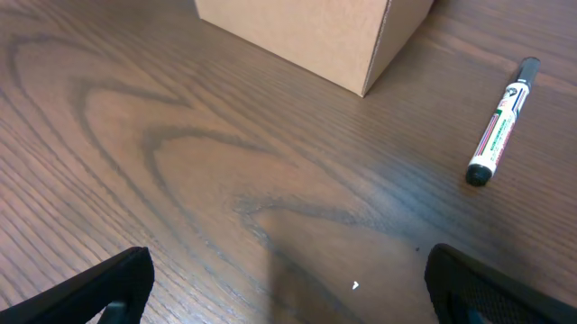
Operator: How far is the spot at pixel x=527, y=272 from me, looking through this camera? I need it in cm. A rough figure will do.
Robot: 17 cm.
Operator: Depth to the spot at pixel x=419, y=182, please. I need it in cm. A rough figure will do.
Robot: 20 cm.
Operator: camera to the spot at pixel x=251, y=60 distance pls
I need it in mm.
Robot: 268 mm.
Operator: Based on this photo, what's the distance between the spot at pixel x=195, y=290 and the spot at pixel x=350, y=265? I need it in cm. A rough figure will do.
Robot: 9 cm.
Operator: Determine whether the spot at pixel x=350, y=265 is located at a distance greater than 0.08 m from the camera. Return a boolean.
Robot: True
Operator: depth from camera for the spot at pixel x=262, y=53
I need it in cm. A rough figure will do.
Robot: 27 cm.
